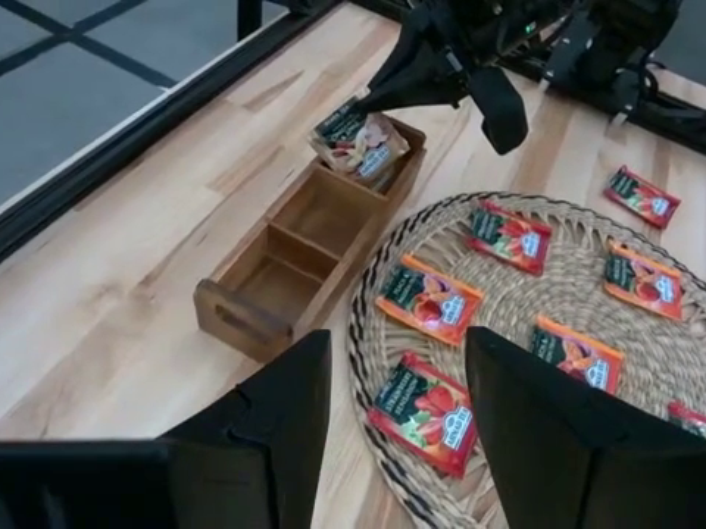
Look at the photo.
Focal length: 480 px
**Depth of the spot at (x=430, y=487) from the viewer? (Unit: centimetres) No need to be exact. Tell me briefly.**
Estimated at 32 centimeters.

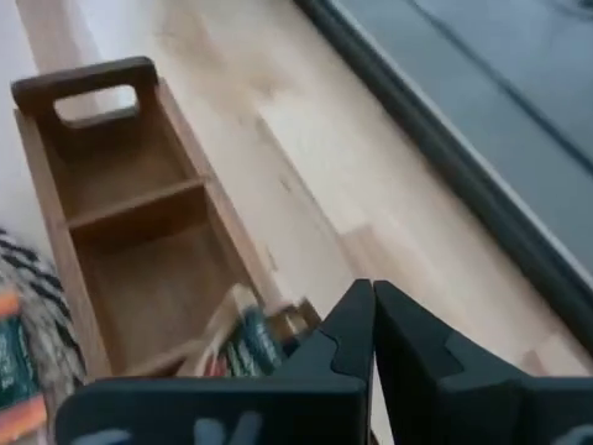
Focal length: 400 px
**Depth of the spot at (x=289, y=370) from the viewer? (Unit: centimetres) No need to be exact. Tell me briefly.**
Estimated at 6 centimeters.

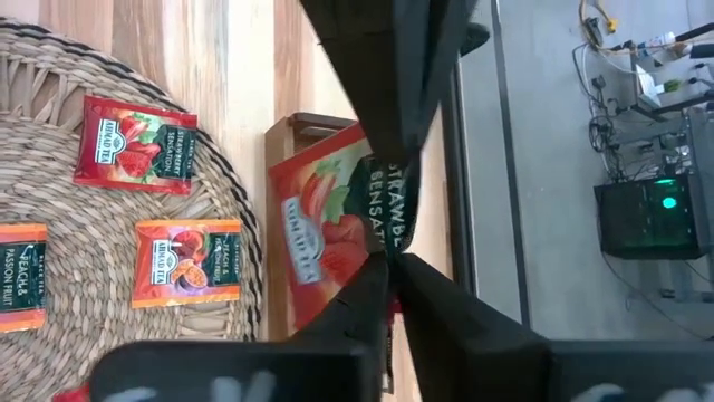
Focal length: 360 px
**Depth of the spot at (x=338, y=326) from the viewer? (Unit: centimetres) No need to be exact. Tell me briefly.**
Estimated at 6 centimeters.

